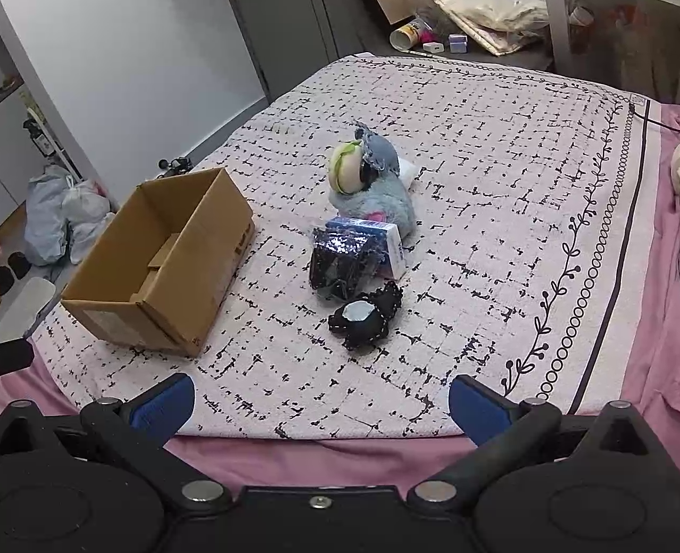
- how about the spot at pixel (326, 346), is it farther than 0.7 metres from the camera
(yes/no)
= No
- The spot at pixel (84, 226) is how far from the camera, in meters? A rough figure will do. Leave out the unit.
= 1.32
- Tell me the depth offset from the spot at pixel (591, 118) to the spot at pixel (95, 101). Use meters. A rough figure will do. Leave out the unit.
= 0.69
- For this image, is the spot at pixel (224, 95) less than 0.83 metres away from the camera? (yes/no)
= No
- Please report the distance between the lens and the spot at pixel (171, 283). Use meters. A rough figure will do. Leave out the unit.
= 0.34
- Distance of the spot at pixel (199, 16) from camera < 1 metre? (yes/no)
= No
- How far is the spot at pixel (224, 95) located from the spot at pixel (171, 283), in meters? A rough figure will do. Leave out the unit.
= 1.56
